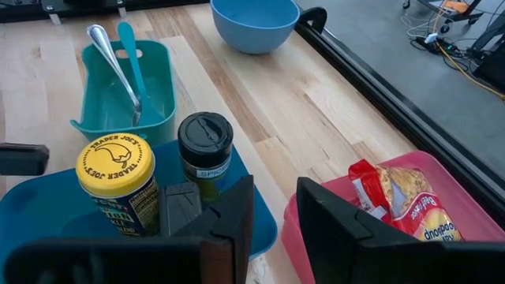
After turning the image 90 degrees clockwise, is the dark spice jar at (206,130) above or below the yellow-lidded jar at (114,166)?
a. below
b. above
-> a
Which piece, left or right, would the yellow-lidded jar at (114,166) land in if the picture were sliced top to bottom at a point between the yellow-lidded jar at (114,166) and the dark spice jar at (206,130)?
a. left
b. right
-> a
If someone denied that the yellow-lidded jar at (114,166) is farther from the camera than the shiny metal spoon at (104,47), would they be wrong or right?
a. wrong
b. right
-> b
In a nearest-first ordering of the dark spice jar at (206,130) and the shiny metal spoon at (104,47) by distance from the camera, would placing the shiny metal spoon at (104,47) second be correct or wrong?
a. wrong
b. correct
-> b
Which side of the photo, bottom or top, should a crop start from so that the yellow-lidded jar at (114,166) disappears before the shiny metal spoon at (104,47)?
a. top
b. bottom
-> b
